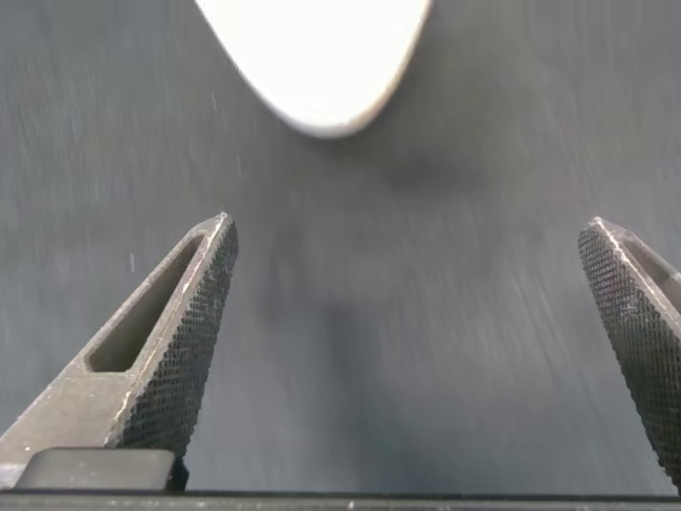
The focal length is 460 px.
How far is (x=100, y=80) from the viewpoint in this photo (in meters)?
0.208

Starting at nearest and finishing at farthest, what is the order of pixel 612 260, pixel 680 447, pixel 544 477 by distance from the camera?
pixel 680 447 < pixel 612 260 < pixel 544 477

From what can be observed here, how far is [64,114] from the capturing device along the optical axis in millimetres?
206

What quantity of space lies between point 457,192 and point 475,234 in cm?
2.0

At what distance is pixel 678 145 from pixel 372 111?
13.6cm

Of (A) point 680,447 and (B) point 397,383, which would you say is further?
(B) point 397,383

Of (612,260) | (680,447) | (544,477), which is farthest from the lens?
(544,477)

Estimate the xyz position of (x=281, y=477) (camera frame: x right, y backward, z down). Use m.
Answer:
(-0.022, -0.177, 0.085)

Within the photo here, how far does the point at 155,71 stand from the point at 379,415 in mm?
176

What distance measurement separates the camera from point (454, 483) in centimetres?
17.4

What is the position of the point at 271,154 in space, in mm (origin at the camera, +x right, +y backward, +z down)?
(-29, -198, -44)

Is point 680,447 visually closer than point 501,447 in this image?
Yes

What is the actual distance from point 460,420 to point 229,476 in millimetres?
92

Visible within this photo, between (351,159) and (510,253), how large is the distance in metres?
0.078

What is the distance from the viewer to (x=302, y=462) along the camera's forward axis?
17.7 centimetres

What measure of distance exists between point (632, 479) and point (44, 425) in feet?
0.646

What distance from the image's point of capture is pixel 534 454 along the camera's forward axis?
174 millimetres

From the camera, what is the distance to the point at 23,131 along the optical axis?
0.205 m

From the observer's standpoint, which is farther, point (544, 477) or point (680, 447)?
point (544, 477)

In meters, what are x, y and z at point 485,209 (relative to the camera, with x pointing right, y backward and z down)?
(0.062, -0.190, -0.020)

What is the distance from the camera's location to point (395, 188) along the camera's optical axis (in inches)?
7.62

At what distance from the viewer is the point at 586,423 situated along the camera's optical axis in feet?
0.574

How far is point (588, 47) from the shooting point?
19.9 centimetres
